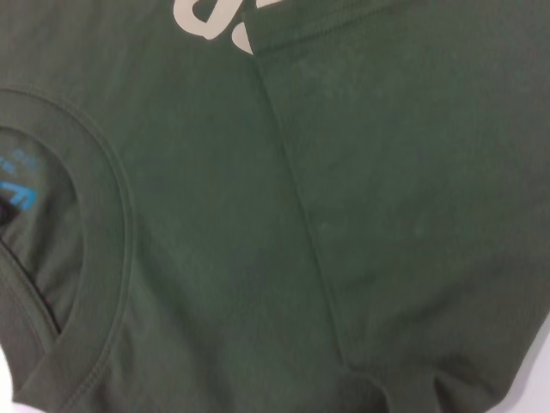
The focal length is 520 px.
So how far away from us is the point at [333, 19] in this picture in cm? Number only.
25.6
How far back from the lens is the collar located at [104, 259] in cm? Number only.
25.1
When you look at this picture and think about how far things are from the camera, which would you say is nearer, the point at [223, 358] or the point at [118, 91]?
point at [223, 358]
Checking: how far is the point at [125, 390] from my camera right now in cm? Number only.
23.7
Guess how far the point at [461, 44] is from the lens. Report lengths in cm. Number only.
24.3
the depth at the point at [164, 329] in cm? Number only.
23.9
